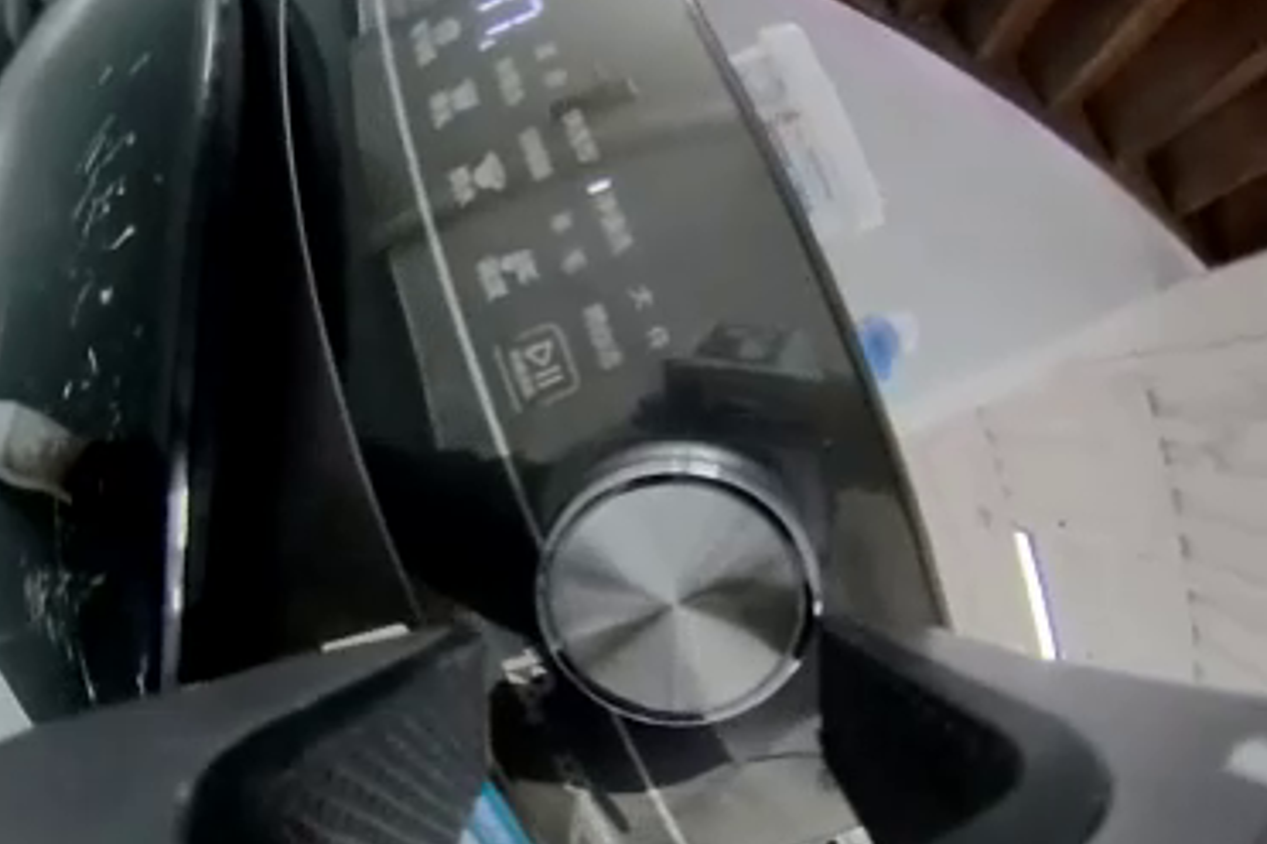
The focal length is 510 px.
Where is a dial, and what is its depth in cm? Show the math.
Pixel: (671, 599)
Opposite edges: (537, 587), (814, 587)
Span in pixels = 814 - 537 = 277 px
True span ≈ 6.2 cm
Distance = focal length × true span / span in pixels = 510 × 6.2 / 277 = 11.4 cm
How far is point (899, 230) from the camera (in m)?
1.479
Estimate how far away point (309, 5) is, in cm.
14.5
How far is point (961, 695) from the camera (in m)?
0.051
